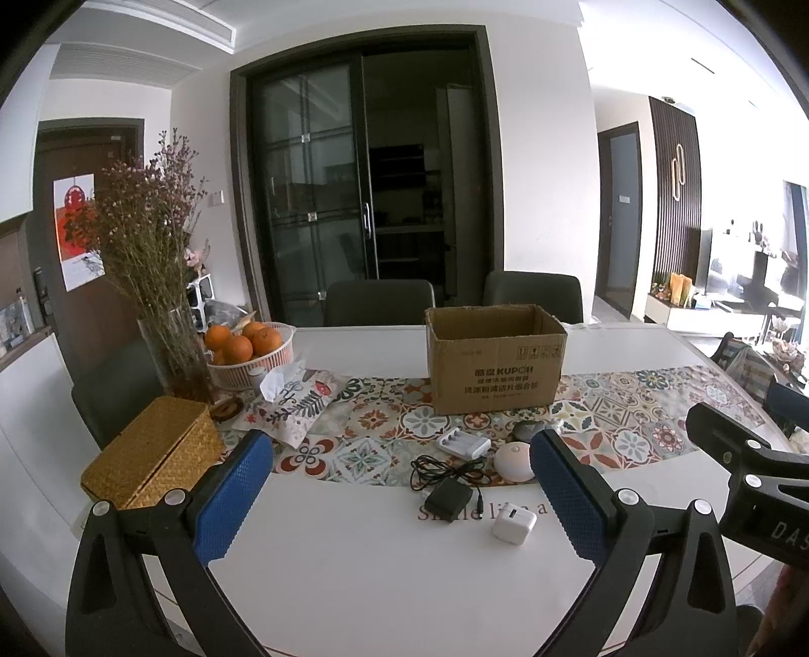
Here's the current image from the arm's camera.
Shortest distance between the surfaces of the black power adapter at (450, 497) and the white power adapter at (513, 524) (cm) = 4.9
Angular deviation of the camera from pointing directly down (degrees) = 66
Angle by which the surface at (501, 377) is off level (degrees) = 87
